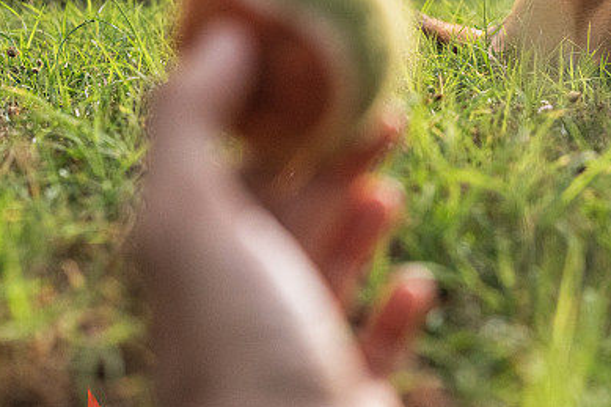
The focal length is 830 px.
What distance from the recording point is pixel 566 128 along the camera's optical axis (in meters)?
2.22

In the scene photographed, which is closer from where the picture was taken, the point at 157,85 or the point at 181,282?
the point at 181,282

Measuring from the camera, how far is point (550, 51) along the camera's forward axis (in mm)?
3456

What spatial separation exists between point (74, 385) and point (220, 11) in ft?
2.12

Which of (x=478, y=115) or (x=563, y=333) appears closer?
(x=563, y=333)

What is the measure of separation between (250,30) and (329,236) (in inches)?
14.0

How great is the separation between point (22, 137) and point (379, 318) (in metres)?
1.48

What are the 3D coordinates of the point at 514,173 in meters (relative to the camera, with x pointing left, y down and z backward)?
(-0.46, -0.06, -1.81)

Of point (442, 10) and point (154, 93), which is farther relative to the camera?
point (442, 10)

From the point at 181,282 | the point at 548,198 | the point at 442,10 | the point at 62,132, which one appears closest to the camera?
the point at 181,282

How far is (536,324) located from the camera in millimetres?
1400

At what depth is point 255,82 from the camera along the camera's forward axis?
1142 millimetres

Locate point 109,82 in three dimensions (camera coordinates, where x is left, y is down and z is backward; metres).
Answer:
(0.58, -0.37, -2.58)

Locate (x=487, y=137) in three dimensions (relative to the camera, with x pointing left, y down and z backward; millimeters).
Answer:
(-463, -167, -2074)

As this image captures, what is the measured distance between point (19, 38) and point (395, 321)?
252cm

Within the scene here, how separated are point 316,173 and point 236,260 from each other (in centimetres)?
39

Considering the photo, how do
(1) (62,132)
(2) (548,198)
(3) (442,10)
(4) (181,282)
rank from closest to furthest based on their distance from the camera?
1. (4) (181,282)
2. (2) (548,198)
3. (1) (62,132)
4. (3) (442,10)

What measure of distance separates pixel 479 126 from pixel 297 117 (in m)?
1.19

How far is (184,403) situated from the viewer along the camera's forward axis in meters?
1.01

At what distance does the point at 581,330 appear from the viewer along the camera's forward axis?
4.41 ft

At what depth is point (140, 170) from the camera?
6.76 ft

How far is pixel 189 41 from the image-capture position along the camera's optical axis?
1.24 meters

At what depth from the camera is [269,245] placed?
3.45ft
